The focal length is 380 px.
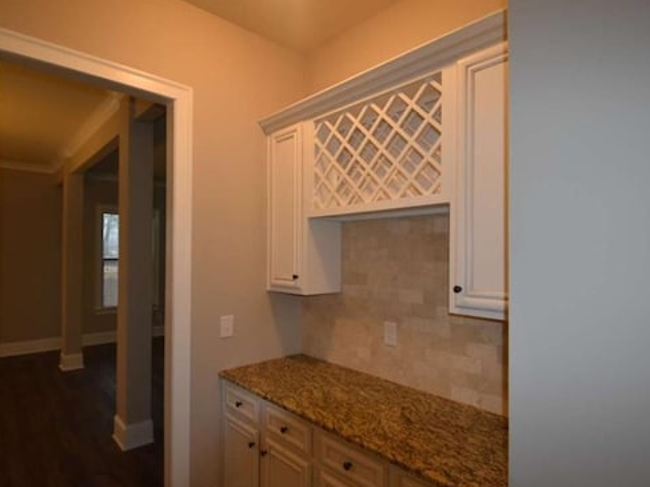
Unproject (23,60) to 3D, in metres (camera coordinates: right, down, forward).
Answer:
(-1.26, -0.77, 1.64)

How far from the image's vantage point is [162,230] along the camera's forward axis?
23.6ft

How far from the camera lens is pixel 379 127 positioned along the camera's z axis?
1.79 meters

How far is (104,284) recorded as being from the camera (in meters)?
6.79

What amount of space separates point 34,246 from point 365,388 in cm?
632

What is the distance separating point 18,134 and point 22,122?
56 centimetres

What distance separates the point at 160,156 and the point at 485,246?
4.74m

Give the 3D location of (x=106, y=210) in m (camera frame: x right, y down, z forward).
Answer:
(-3.74, -0.57, 6.65)

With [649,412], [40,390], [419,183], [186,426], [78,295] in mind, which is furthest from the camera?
[78,295]

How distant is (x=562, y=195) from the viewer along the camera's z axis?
1.89 ft

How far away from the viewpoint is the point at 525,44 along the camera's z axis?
63 cm

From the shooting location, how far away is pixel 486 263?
136 centimetres

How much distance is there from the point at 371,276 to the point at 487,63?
3.88 ft

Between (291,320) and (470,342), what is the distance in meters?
1.22

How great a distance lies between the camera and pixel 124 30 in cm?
190

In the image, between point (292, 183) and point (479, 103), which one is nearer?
point (479, 103)

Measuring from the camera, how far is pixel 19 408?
3854 mm

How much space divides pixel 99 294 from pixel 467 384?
6.78 metres

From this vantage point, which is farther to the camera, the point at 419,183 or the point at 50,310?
the point at 50,310

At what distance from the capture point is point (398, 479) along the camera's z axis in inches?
51.5

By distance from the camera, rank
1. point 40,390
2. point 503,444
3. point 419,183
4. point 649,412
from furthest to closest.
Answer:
point 40,390 > point 419,183 > point 503,444 > point 649,412

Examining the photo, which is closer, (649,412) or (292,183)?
(649,412)

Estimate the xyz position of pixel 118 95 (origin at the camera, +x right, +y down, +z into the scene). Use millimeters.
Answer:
(-1708, -1227, 3222)
